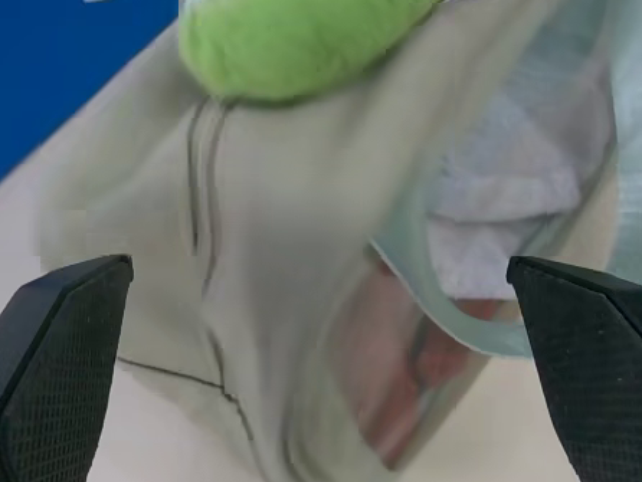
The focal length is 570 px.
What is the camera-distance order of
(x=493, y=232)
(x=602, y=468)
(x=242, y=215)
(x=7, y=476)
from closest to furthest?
(x=7, y=476), (x=602, y=468), (x=242, y=215), (x=493, y=232)

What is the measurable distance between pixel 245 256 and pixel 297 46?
3.9 cm

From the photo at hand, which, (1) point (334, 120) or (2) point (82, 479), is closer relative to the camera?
(2) point (82, 479)

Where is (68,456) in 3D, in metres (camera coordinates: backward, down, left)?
(-0.071, 0.028, 0.033)

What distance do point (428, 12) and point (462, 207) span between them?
10.3 centimetres

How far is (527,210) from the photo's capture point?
207mm

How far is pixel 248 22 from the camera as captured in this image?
0.095m

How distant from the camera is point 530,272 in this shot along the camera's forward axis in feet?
0.334

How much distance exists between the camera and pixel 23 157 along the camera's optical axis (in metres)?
0.352

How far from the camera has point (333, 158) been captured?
0.099m

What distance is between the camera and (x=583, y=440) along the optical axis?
0.279 feet

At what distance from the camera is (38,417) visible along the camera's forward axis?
0.064m

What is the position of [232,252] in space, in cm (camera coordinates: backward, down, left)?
(-10.7, 0.2, 1.7)

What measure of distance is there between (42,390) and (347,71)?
0.228ft

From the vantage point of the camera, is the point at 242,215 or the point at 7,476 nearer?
the point at 7,476

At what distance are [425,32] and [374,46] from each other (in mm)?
13

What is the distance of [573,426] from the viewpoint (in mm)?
87

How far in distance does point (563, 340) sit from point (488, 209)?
4.55 inches

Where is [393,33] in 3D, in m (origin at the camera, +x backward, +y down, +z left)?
(-0.102, -0.037, -0.013)

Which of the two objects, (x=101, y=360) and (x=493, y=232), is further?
(x=493, y=232)

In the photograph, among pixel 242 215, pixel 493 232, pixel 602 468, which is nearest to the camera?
pixel 602 468

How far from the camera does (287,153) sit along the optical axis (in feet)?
0.322
